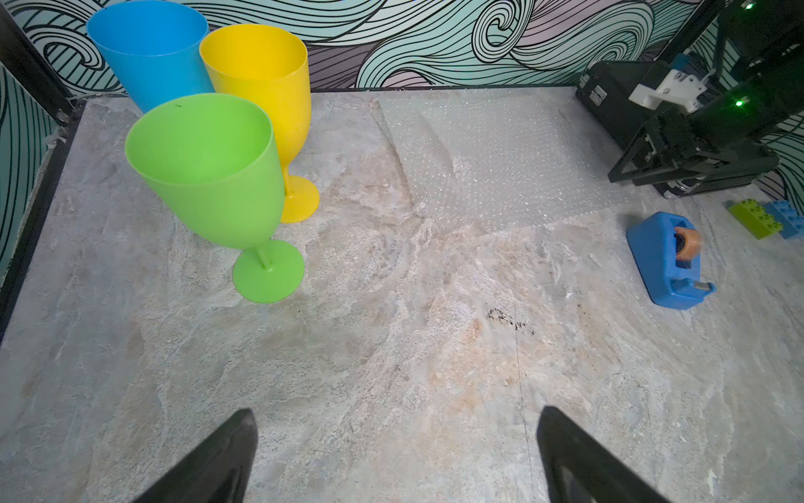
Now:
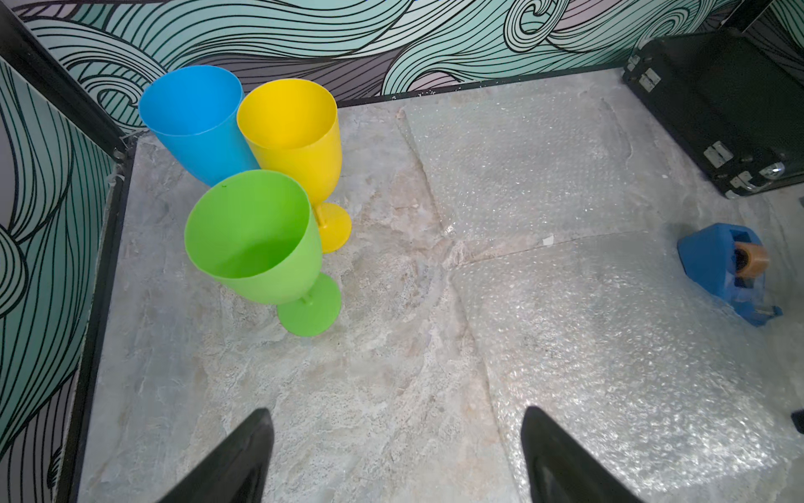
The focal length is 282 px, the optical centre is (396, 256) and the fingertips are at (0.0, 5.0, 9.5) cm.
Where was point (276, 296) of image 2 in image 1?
[227, 231]
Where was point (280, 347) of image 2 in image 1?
[233, 313]
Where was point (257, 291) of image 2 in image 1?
[205, 216]
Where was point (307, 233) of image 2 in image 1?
[267, 151]
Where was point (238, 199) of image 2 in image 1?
[192, 118]
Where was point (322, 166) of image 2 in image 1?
[289, 113]
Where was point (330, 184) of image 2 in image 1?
[298, 133]
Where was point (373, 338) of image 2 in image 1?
[337, 307]
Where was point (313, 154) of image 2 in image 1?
[280, 92]
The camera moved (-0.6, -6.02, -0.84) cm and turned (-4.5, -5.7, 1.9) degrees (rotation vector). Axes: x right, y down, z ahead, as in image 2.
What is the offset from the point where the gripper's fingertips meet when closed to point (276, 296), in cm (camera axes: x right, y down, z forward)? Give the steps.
Same point in image 1: (227, 231)
Lens distortion: small
Corrected for the turn = (227, 231) rotated by (4.5, 5.7, -1.9) degrees = (261, 215)
Shift in y = 215 - 296 = -81 px
Pixels from centre = 215 - 256 = -41 px
Depth = (focal length * move down - pixels from centre * move ahead) / shift = (282 * (-6.02) - (-41) * (-0.84)) / (-81) = (-1697.64 - 34.44) / (-81) = -1732.08 / (-81) = 21.4 cm
Right of the camera: about -9.2 cm
Down from the camera: about 2.9 cm
Offset = (right, down, depth) - fingertips = (-9.2, 2.9, 21.4) - (0.0, 5.0, 9.5) = (-9.2, -2.1, 11.9) cm
Between the fingers? no
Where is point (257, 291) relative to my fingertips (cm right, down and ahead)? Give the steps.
Same point in image 1: (205, 216)
Lens distortion: small
Corrected for the turn = (205, 216) rotated by (4.5, 5.7, -1.9) degrees = (240, 202)
Shift in y = 202 - 291 = -89 px
Pixels from centre = 202 - 256 = -54 px
Depth = (focal length * move down - pixels from centre * move ahead) / shift = (282 * (-6.02) - (-54) * (-0.84)) / (-89) = (-1697.64 - 45.36) / (-89) = -1743 / (-89) = 19.6 cm
Right of the camera = (x - centre x) * depth / focal length = (257 - 396) * 19.6 / 282 = -9.7 cm
Down from the camera = (y - centre y) * depth / focal length = (291 - 256) * 19.6 / 282 = 2.4 cm
Offset = (right, down, depth) - fingertips = (-9.7, 2.4, 19.6) - (0.0, 5.0, 9.5) = (-9.7, -2.6, 10.1) cm
Between the fingers? no
